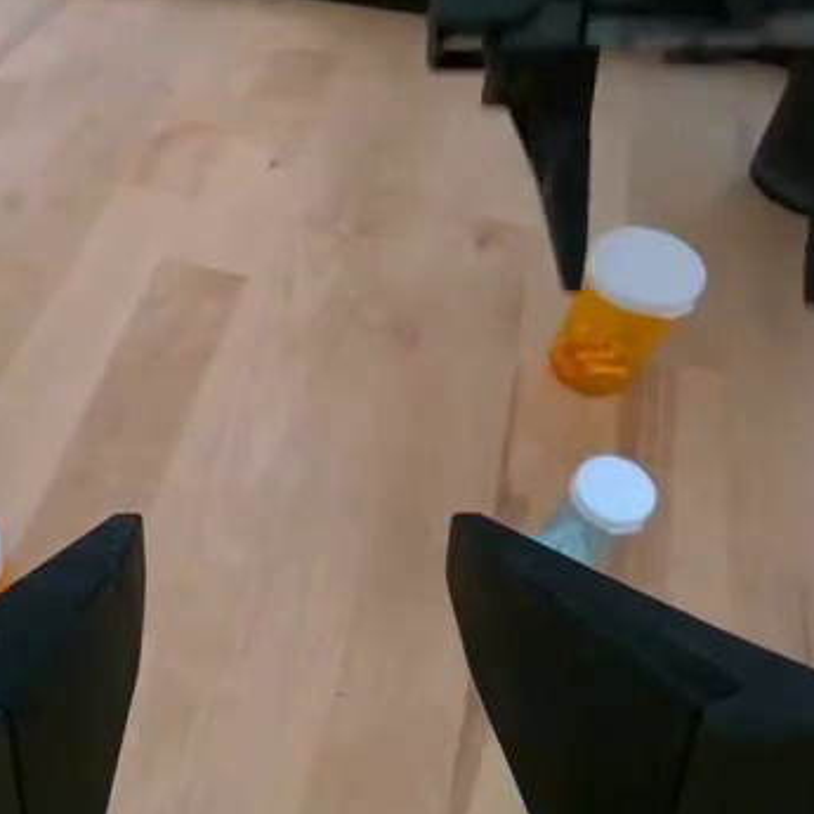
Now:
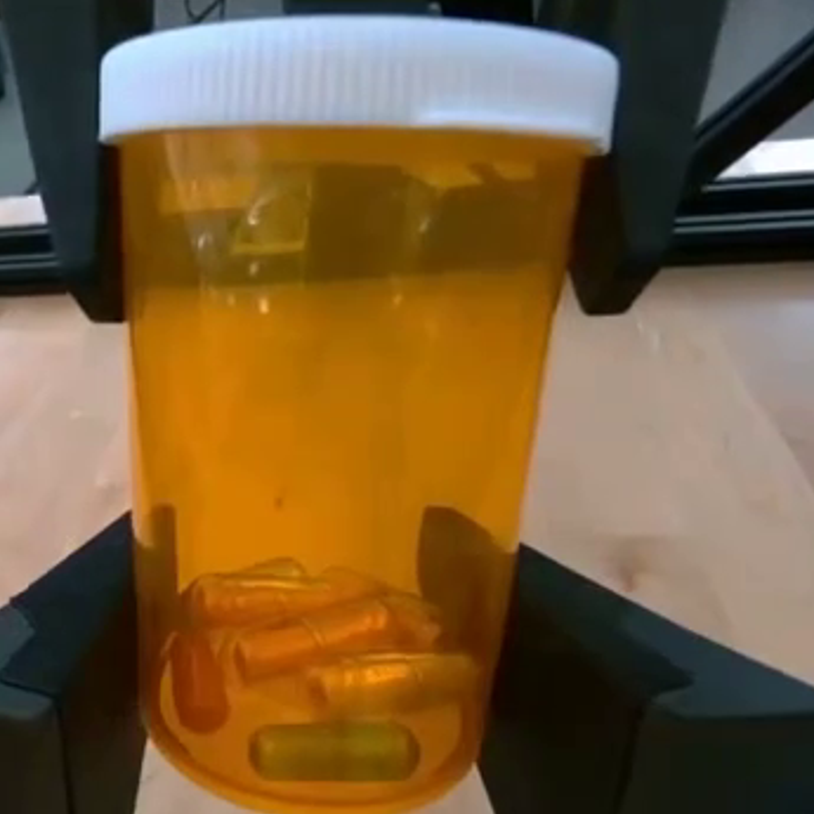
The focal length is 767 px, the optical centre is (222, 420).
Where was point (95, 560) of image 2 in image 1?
on the gripper
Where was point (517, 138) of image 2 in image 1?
moved
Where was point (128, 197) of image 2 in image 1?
moved
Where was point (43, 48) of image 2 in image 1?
moved
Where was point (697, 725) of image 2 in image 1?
on the gripper
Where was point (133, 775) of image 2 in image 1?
on the gripper
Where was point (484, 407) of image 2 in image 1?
moved
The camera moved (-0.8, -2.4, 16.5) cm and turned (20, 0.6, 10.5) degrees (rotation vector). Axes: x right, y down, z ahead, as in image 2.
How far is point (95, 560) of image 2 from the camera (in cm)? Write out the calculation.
Match in image 1: it moves with the camera, so can't triangulate
Estimated depth ≈ 8.8 cm
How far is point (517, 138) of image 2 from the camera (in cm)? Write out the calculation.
Match in image 1: it moved, so can't triangulate
Estimated depth ≈ 5.5 cm
